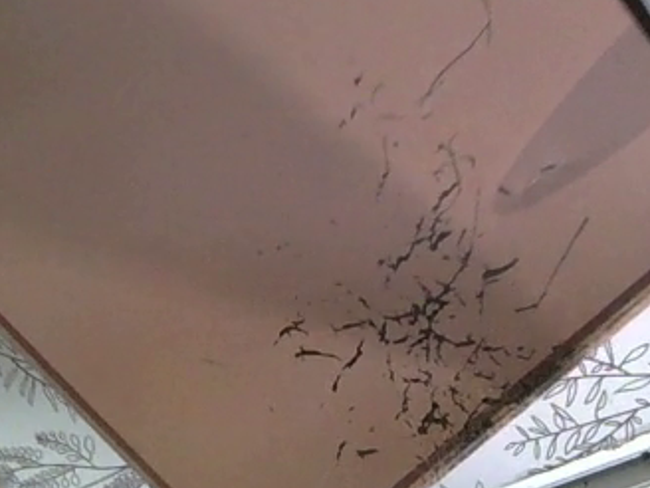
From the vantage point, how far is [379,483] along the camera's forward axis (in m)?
0.11

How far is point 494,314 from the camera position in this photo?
0.10 m

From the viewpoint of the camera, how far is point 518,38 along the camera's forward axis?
0.09 meters

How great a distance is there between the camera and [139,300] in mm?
109

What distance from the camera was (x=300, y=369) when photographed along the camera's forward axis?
0.11 metres

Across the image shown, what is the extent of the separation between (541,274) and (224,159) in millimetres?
44

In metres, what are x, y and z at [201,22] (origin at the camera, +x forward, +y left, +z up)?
(0.099, 0.016, 0.029)

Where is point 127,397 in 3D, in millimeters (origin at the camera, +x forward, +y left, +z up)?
(113, 28, -22)

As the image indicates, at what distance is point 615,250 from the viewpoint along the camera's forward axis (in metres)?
0.10

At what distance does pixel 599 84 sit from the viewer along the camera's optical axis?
0.09 m

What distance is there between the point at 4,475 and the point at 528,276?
0.18m

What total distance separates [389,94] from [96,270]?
48mm

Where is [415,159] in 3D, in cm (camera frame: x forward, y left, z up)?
(9.8, -1.2, 1.1)

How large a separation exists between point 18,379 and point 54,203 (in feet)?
0.41

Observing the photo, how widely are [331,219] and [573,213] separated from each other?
0.102 ft

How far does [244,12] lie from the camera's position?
9.8cm

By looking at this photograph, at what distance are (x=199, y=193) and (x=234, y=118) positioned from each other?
0.01 m

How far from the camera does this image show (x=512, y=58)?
9.3 centimetres
